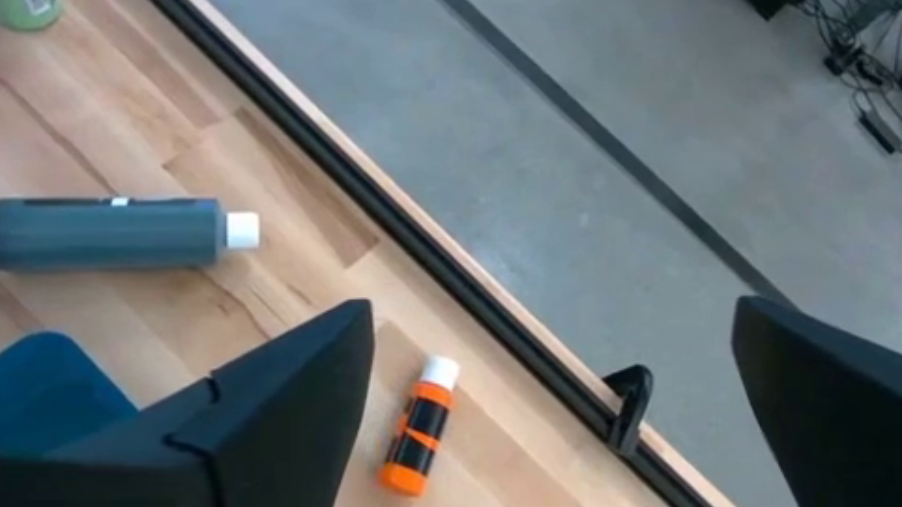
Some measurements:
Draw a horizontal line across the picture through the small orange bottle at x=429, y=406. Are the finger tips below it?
No
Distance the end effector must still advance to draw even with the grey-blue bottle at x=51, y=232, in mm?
271 mm
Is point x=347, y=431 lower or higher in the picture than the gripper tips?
Lower
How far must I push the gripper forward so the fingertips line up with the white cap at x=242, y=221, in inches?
12.9 in
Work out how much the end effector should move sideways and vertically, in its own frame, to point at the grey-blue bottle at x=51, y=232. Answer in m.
Left: 0.312 m and down: 0.088 m
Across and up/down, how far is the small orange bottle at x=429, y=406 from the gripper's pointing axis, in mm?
Left: 72 mm and down: 228 mm
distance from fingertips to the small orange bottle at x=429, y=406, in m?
0.367 m
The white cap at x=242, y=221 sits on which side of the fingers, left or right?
Left
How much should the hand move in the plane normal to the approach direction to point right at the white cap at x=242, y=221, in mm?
Left: 212 mm and down: 102 mm
